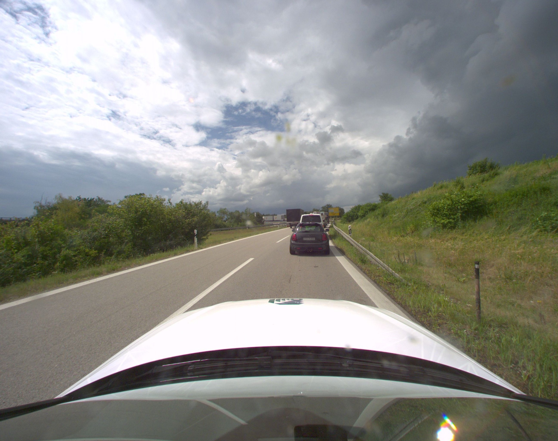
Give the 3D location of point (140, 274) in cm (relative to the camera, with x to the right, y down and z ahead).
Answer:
(-435, 165, 635)

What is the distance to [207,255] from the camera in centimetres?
963

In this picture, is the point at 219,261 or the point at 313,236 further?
the point at 313,236

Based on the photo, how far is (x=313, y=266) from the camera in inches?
274

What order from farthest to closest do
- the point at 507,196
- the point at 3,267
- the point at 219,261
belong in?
the point at 507,196 > the point at 3,267 > the point at 219,261

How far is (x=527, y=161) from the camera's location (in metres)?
18.6

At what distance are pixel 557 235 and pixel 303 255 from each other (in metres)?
9.34

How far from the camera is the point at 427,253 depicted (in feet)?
25.9

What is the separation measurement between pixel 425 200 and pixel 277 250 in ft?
54.8

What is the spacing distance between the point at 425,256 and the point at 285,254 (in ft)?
17.7

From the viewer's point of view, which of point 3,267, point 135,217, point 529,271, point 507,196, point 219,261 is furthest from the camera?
point 135,217

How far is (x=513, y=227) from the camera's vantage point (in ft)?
32.0

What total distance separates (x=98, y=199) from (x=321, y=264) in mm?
86738

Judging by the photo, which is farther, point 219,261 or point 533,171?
point 533,171

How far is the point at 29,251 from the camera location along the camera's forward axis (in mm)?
9389

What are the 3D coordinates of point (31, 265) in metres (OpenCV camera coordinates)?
(-12.00, 2.19, 9.95)

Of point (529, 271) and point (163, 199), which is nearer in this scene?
point (529, 271)

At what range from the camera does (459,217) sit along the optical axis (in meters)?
12.1

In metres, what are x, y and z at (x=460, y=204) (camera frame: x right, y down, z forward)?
(10.38, -0.85, 12.18)

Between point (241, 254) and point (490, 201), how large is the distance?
15.0m

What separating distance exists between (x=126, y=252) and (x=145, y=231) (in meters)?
2.52

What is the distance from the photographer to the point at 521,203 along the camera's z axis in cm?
1068

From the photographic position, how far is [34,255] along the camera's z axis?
32.6 ft
